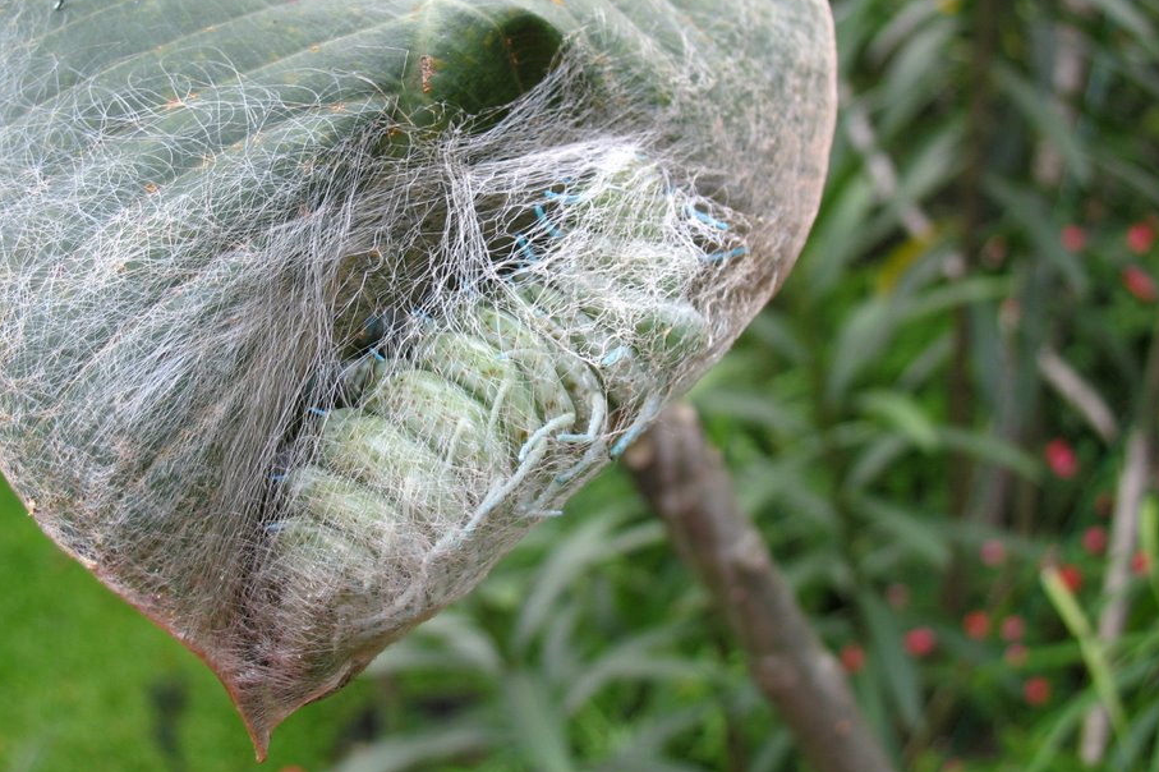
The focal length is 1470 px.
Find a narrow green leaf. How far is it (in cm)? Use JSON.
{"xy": [1086, 646], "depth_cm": 62.5}
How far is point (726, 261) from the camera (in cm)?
27.0
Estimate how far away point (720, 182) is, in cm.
27.8
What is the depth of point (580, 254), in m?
0.256
